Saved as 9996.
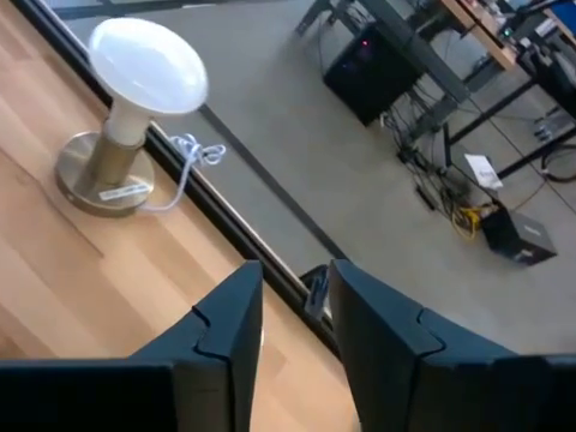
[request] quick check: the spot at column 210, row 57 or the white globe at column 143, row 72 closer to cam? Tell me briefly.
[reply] The white globe at column 143, row 72 is closer.
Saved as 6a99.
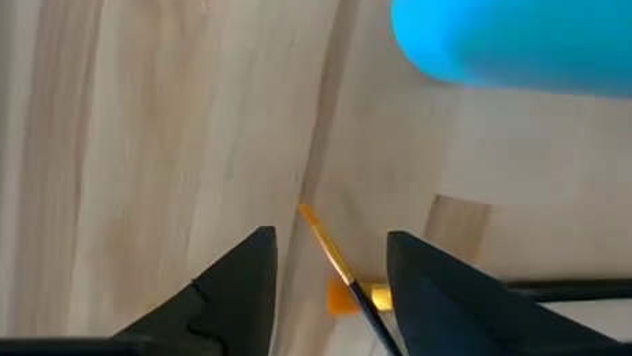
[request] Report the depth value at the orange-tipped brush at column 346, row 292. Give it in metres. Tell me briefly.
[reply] 0.18 meters from the camera.
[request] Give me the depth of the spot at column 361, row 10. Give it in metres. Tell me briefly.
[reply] Somewhere near 0.15 meters.
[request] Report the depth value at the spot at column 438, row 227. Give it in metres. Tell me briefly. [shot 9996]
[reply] Its depth is about 2.51 meters.
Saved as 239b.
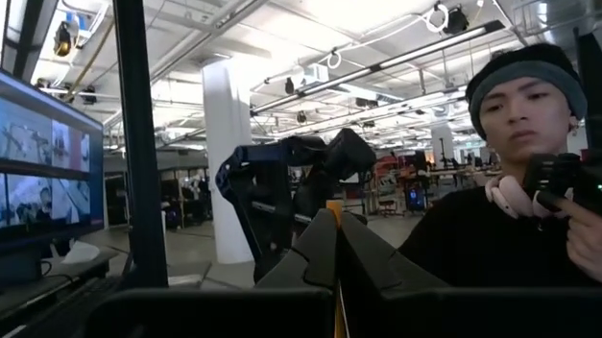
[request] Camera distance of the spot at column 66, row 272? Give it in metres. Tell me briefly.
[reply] It's about 0.87 meters away.
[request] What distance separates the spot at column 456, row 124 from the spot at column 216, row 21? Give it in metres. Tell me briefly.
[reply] Estimated: 4.07 meters.
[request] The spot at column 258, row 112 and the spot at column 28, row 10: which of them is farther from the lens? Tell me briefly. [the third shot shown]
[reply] That's the spot at column 258, row 112.
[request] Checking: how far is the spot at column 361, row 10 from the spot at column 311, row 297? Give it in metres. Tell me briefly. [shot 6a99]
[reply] ~0.11 meters
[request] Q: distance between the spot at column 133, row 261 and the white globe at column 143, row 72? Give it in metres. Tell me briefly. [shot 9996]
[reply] About 0.19 meters, straight-line.
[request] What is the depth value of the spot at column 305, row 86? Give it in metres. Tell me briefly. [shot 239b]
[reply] The depth is 4.73 meters.
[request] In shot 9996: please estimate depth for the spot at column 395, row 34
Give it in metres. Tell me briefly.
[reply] Looks like 2.33 meters.
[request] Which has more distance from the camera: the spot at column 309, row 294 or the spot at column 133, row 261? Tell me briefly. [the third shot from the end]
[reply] My answer is the spot at column 309, row 294.
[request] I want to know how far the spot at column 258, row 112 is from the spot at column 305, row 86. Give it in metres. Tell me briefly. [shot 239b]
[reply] Estimated: 1.01 meters.
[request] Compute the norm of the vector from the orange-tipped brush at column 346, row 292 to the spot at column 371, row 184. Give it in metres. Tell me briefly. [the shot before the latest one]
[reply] ~0.04 meters
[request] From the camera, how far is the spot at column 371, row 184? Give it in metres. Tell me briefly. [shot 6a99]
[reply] The camera is 0.17 meters from the spot at column 371, row 184.
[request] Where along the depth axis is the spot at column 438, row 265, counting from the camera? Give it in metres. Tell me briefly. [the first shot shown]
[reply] The spot at column 438, row 265 sits about 2.28 meters away.
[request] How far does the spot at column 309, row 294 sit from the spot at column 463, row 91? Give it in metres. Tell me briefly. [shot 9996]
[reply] That's roughly 2.42 meters.
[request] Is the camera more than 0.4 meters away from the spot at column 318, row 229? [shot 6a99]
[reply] No
